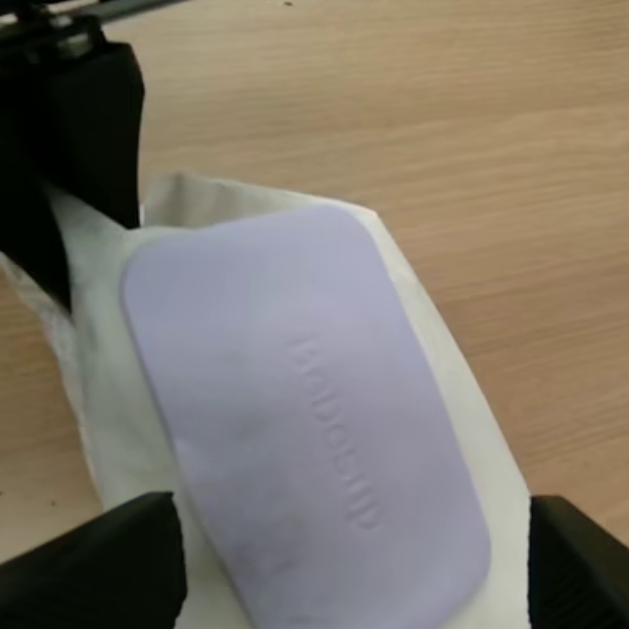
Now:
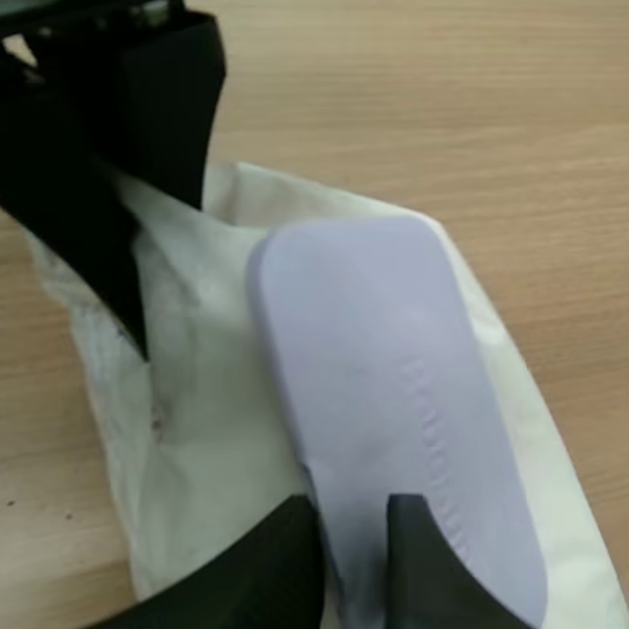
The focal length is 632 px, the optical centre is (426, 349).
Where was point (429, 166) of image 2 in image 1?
[365, 163]
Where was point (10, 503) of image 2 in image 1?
out of view
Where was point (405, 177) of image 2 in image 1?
[343, 175]
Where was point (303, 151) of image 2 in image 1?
[245, 160]
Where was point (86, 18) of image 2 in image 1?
[17, 45]
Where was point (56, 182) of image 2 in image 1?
[5, 186]
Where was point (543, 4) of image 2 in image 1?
[462, 7]
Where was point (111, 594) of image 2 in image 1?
hidden
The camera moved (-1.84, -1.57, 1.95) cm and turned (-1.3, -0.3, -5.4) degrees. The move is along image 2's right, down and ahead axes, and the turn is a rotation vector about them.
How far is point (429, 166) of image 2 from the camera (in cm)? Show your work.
Same point in image 1: (365, 163)
Lens distortion: small
Without the rotation = (365, 163) rotated by (1.3, 0.3, 5.4) degrees = (386, 143)
Disparity in x = 386 - 429 = -43 px
Pixels from centre = 386 - 426 = -40 px
Depth = (focal length * move right - pixels from centre * move ahead) / disparity = (632 * (-1.84) - (-40) * 1.95) / (-43) = (-1162.88 - (-78)) / (-43) = -1084.88 / (-43) = 25.2 cm
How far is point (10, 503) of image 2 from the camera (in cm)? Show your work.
Same point in image 1: out of view, so can't triangulate
Estimated depth ≈ 17.8 cm
